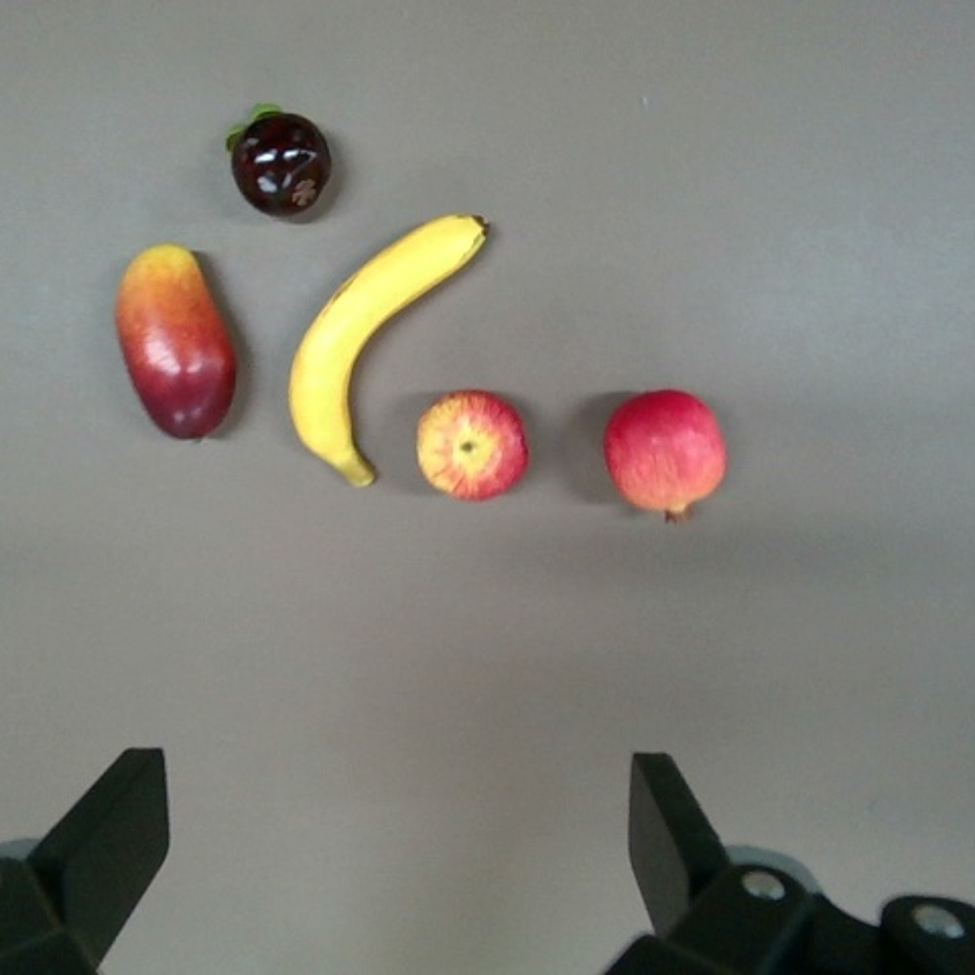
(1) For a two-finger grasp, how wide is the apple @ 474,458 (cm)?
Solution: 6.7
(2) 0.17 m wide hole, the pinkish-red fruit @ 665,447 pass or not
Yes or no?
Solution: yes
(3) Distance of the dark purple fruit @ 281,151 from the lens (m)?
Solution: 0.464
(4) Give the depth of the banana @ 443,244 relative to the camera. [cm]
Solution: 49.1
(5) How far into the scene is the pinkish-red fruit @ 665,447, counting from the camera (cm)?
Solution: 48.0
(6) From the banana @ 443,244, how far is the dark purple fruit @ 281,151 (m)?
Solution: 0.110
